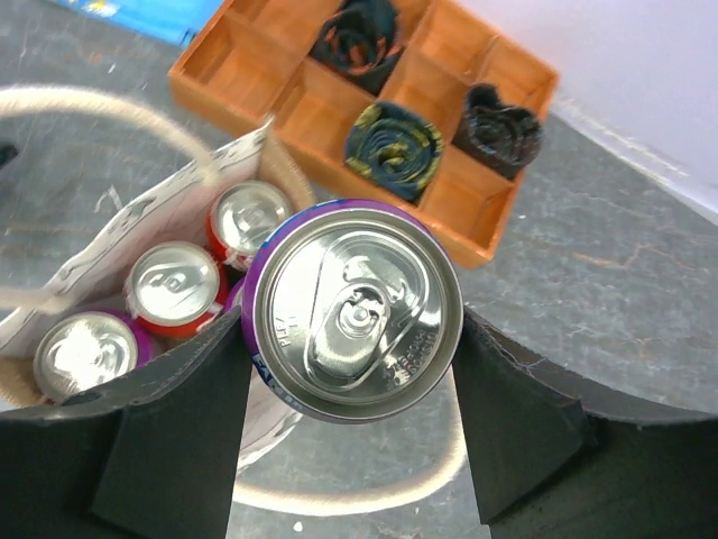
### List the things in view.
Drink cans, a bag with rope handles, a compartmented tray, rolled fabric items, a blue item, gripper fingers

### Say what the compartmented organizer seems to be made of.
Wood

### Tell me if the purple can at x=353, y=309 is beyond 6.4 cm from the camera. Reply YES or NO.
YES.

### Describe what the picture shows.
A black gripper holds a drink can above a grey floor, beside an open bag with more cans in it and a wooden organizer holding rolled-up fabric items.

